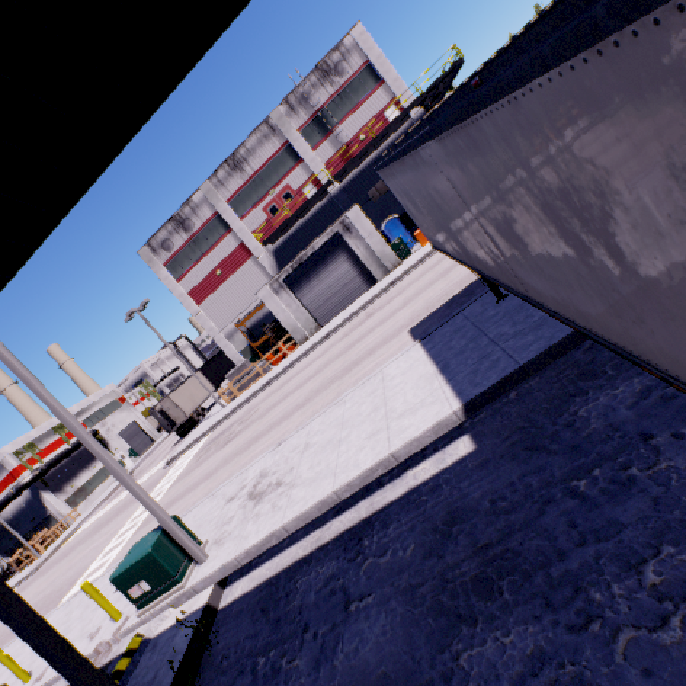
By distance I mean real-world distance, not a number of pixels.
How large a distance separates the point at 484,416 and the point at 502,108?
18.2 feet

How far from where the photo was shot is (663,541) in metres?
4.35

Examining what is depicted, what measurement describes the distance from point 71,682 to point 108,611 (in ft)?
14.7

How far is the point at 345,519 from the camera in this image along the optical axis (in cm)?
806

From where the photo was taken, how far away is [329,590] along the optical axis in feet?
22.0

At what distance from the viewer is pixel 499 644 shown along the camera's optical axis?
174 inches

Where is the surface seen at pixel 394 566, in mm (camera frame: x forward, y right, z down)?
(6263, 689, 3086)

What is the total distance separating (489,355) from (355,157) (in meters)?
30.0

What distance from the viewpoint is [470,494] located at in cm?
651

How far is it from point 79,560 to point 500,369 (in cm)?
2588

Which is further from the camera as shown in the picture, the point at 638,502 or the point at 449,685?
the point at 638,502

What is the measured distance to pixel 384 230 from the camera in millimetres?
37627

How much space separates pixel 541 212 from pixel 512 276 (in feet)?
9.45

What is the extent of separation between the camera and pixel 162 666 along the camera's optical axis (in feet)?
23.7

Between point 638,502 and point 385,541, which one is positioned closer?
point 638,502

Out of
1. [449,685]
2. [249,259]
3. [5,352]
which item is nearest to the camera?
[449,685]

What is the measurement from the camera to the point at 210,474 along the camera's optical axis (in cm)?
1841

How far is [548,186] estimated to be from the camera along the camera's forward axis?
3480mm

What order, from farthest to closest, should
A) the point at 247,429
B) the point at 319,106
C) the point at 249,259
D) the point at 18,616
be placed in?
the point at 249,259, the point at 319,106, the point at 247,429, the point at 18,616

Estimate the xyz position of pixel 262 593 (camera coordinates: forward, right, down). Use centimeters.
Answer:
(780, -145, 446)

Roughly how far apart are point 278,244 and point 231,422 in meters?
18.3

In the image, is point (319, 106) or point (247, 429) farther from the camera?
point (319, 106)

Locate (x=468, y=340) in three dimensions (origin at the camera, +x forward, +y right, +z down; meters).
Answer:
(10.05, 2.56, 0.00)
